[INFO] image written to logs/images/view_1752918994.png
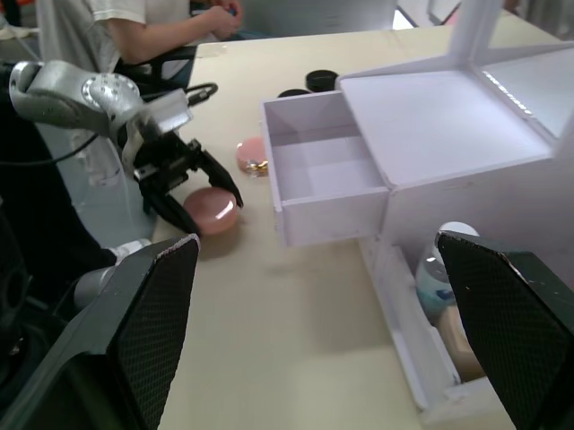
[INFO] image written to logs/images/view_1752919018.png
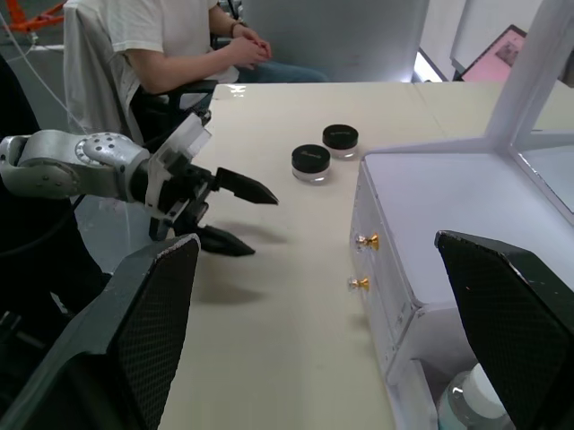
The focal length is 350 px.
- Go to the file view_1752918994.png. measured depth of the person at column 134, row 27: 0.881 metres
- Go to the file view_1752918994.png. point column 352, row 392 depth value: 0.261 metres
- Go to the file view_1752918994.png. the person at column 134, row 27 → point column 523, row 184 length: 0.959 metres
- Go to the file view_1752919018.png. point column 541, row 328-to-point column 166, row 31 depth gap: 0.845 metres
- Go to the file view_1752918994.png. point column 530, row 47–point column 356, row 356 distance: 0.341 metres
